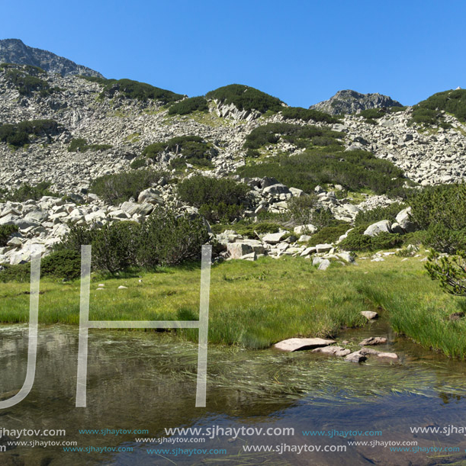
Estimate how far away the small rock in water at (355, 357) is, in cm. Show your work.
Edge pixels: (344, 357), (367, 357)
Physical span ~ 40.6 cm
Apparent span = 367 - 344 = 23 px
Focal length ~ 370 px
Distance = focal length * physical span / apparent span = 370 * 40.6 / 23 = 653.1 cm
